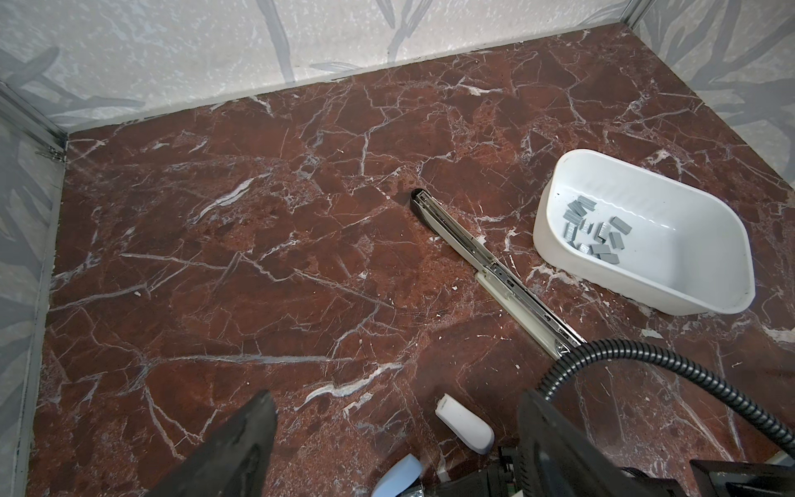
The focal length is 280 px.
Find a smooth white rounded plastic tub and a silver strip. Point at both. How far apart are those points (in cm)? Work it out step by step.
Smooth white rounded plastic tub: at (683, 270), depth ≈ 39.2 cm
Silver strip: at (426, 208), depth ≈ 38.8 cm
Gap in the image plane ≈ 37.1 cm
Depth gap = 39.2 − 38.8 = 0.4 cm
Straight-line distance = √(gap in the image plane² + depth gap²) = √(37.1² + 0.4²) = 37.1 cm
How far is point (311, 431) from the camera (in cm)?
30.2
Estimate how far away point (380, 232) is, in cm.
39.9
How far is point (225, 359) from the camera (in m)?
0.325
